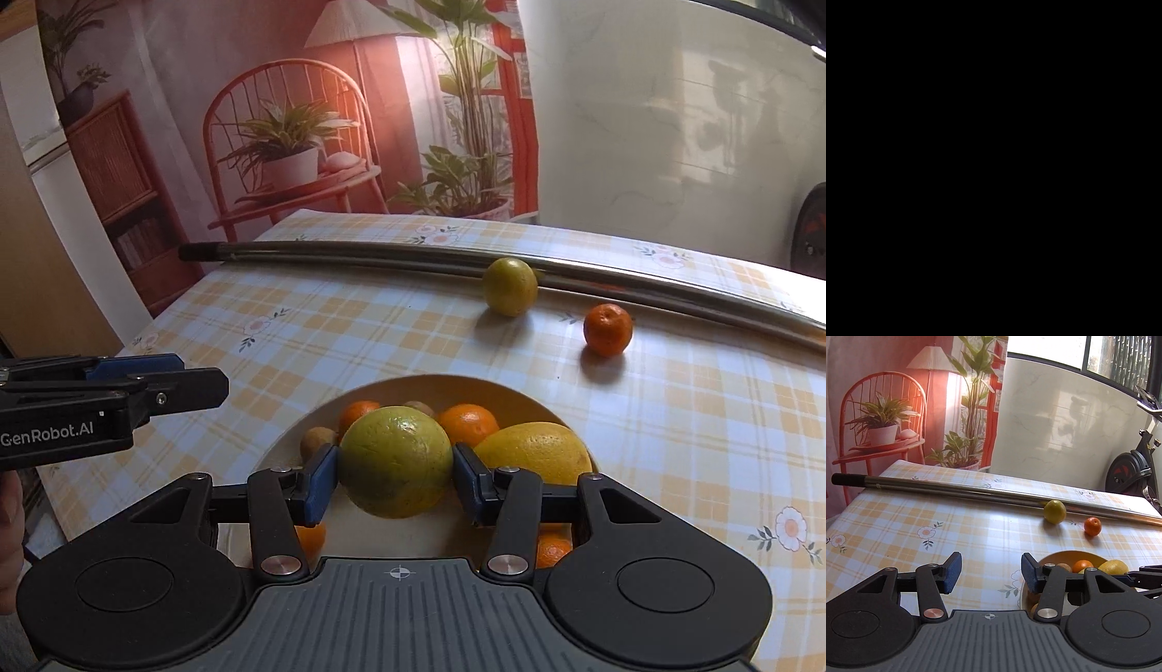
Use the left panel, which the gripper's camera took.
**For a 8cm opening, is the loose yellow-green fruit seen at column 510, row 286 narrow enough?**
yes

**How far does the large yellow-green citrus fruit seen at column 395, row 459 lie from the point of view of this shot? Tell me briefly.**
Looks like 12.9cm.

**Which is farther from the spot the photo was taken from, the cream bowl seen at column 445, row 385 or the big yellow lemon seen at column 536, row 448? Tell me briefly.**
The cream bowl is farther.

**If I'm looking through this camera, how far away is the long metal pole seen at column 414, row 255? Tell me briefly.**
About 37.9cm.

